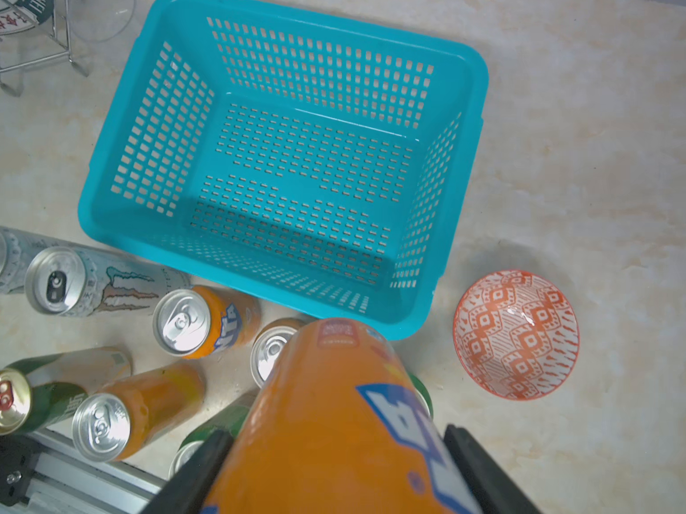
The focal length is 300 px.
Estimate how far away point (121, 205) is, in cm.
31.4
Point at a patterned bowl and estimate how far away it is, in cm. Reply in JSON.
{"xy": [516, 333], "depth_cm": 32.8}
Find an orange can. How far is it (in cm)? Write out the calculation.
Location: (139, 407)
Opposite edges: (118, 381), (155, 438)
Span in pixels = √((155 − 118)² + (438 − 381)²) = 68 px
Actual span ≈ 6.1 cm
Depth = focal length × actual span / span in pixels = 300 × 6.1 / 68 = 26.9 cm
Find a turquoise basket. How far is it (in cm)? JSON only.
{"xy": [281, 162], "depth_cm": 38.8}
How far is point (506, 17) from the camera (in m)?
0.38
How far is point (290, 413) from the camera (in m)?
0.07
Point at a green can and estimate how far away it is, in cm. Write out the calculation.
Location: (32, 394)
Opposite edges: (41, 356), (63, 418)
Span in pixels = √((63 − 41)² + (418 − 356)²) = 66 px
Actual span ≈ 6.2 cm
Depth = focal length × actual span / span in pixels = 300 × 6.2 / 66 = 28.2 cm
